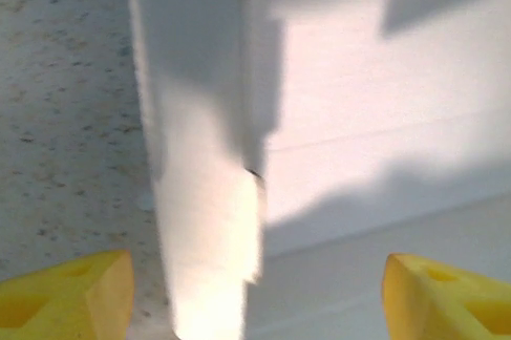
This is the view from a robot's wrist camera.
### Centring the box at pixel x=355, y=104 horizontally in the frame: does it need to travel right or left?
Left

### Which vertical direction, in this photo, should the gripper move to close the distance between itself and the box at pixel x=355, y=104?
Up

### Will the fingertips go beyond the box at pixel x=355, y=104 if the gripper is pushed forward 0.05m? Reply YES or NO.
NO

